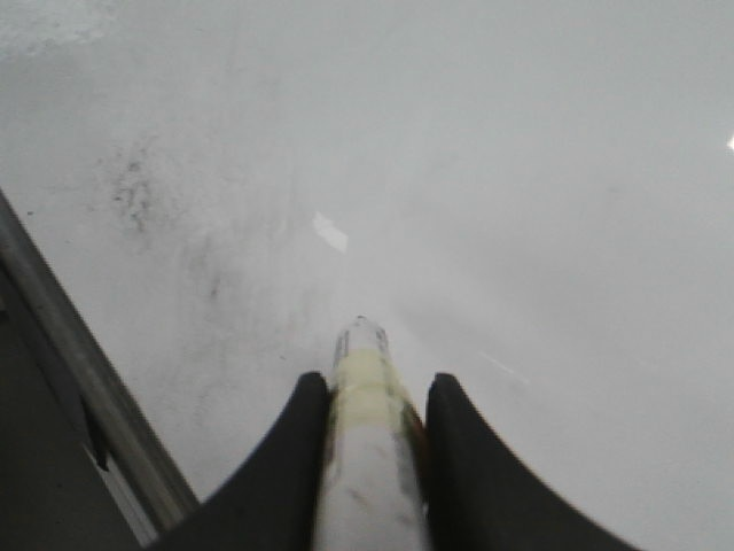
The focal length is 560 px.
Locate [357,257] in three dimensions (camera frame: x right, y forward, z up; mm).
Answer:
(-6, 238, 2)

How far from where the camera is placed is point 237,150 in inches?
10.80

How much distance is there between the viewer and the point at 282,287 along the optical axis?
25.0 centimetres

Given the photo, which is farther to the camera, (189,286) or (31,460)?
(31,460)

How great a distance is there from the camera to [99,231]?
298 mm

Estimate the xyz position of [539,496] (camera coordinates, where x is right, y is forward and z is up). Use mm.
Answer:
(22, 72, -30)

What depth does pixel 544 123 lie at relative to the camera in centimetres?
21.7

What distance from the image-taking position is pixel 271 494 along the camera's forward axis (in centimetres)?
7.3

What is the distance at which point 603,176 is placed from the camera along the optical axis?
20.5 cm

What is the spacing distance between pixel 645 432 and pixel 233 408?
16.2cm

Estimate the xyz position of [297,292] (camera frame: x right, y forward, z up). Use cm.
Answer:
(-3.2, 24.6, -1.3)

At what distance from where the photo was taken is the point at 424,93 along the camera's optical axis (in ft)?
0.79

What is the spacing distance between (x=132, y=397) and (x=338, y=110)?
0.543 feet

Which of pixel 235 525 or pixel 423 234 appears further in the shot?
pixel 423 234

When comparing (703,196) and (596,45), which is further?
(596,45)

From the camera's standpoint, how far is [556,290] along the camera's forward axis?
20.4cm

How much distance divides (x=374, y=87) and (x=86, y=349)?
0.19m

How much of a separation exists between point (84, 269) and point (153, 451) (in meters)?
0.10

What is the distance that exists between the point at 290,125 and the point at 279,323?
0.09 meters

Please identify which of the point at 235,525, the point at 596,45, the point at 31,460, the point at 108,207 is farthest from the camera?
the point at 31,460

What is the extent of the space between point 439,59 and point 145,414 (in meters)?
0.21

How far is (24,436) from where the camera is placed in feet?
3.60

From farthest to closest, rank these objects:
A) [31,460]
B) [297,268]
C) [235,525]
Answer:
[31,460] → [297,268] → [235,525]
